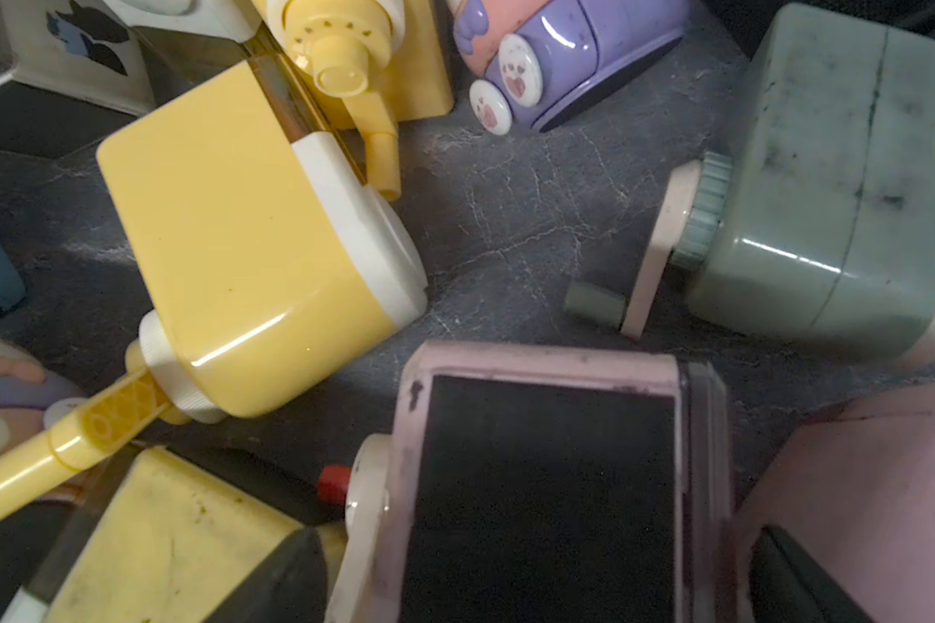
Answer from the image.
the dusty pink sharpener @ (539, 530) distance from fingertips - 12 millimeters
